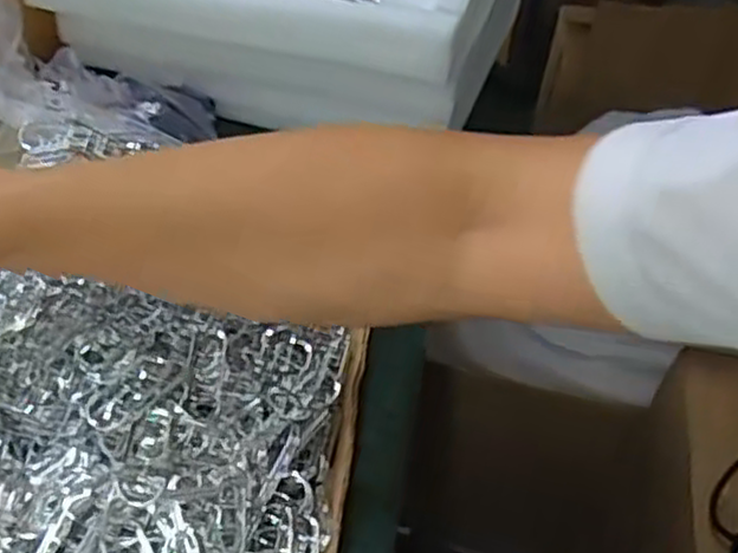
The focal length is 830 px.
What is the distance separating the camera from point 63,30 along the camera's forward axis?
0.696 m

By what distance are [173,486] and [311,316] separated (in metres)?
0.105

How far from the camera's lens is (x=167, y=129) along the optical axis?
0.665 metres

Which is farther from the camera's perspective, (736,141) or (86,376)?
(86,376)

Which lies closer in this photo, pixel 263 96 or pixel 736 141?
pixel 736 141

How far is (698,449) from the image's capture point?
2.435 feet

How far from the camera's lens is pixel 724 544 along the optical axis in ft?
2.327

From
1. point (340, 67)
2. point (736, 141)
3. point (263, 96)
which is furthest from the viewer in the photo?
point (263, 96)

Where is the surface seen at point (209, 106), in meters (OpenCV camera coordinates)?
(-0.141, -0.148, 0.721)

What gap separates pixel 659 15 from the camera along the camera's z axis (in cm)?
156.4

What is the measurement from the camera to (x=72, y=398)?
41.3cm

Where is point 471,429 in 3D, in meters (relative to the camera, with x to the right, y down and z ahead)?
(0.106, 0.164, 0.899)

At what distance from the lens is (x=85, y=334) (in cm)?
43.9

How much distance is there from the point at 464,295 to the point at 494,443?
560 mm

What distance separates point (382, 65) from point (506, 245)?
30.7cm

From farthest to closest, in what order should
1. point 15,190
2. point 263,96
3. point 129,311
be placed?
1. point 263,96
2. point 129,311
3. point 15,190

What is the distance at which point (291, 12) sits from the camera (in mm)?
611

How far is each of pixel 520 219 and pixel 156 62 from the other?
445 millimetres

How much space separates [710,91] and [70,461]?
158.9 cm

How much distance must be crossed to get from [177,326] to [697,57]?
143.7 centimetres

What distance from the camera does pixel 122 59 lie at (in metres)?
0.703

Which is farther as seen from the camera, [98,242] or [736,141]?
[98,242]

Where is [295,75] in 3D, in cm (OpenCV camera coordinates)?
(-6.0, -15.7, 65.5)
